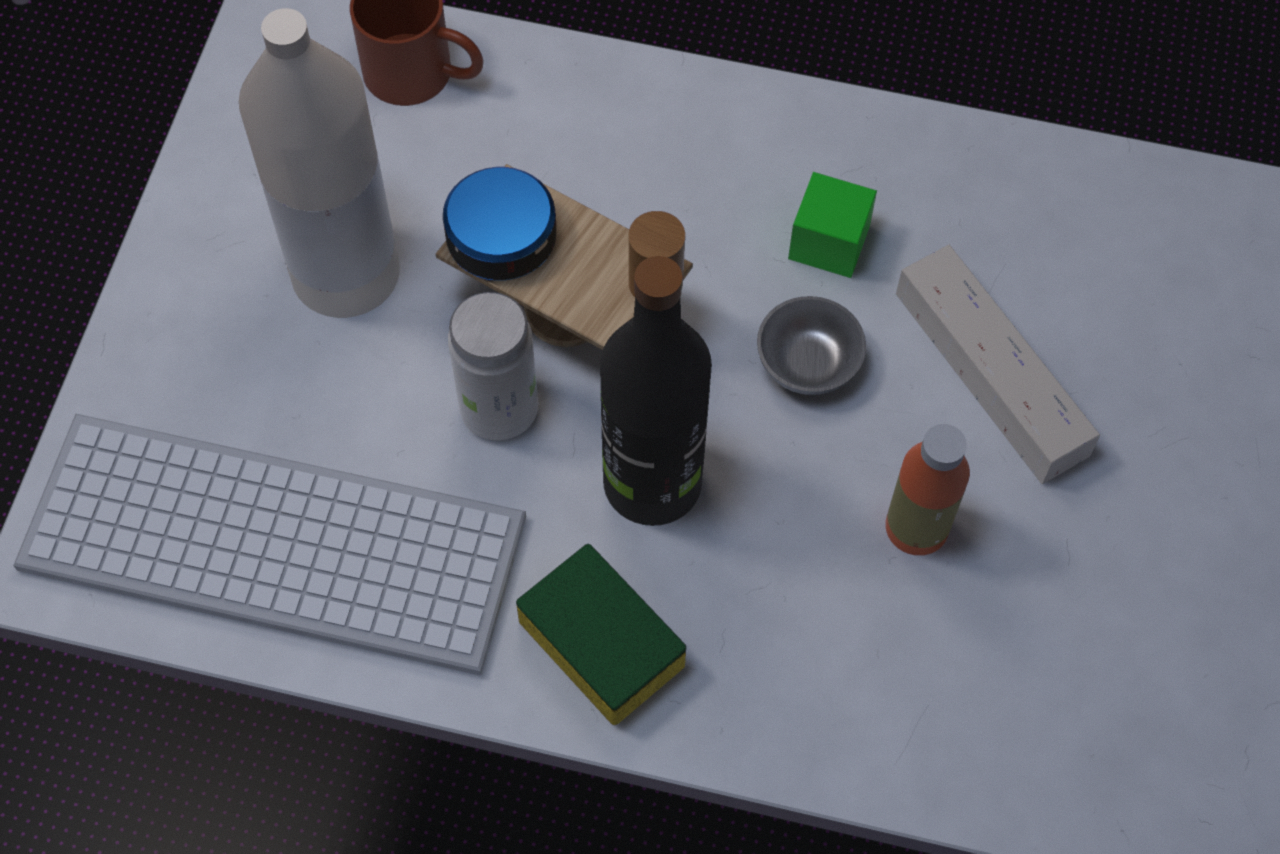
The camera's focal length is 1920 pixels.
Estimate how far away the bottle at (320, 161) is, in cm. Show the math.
Actual size ≈ 8.6 cm
Edge pixels: (260, 179), (375, 145)
Size in the image = √((375 - 260)² + (179 - 145)²) = 120 px
Depth = focal length × actual size / size in the image = 1920 × 8.6 / 120 = 137.6 cm
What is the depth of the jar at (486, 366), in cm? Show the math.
Actual size ≈ 5.9 cm
Edge pixels: (452, 369), (534, 362)
Size in the image = √((534 - 452)² + (369 - 362)²) = 82 px
Depth = focal length × actual size / size in the image = 1920 × 5.9 / 82 = 138.1 cm
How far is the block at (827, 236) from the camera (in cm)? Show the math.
Actual size ≈ 7.2 cm
Edge pixels: (818, 268), (844, 181)
Size in the image = √((844 - 818)² + (268 - 181)²) = 91 px
Depth = focal length × actual size / size in the image = 1920 × 7.2 / 91 = 151.9 cm
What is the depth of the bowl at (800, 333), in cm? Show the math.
Actual size ≈ 8.2 cm
Edge pixels: (774, 308), (848, 381)
Size in the image = √((848 - 774)² + (381 - 308)²) = 104 px
Depth = focal length × actual size / size in the image = 1920 × 8.2 / 104 = 151.4 cm
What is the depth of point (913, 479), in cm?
135.5
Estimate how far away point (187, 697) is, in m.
2.119
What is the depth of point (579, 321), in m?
1.442
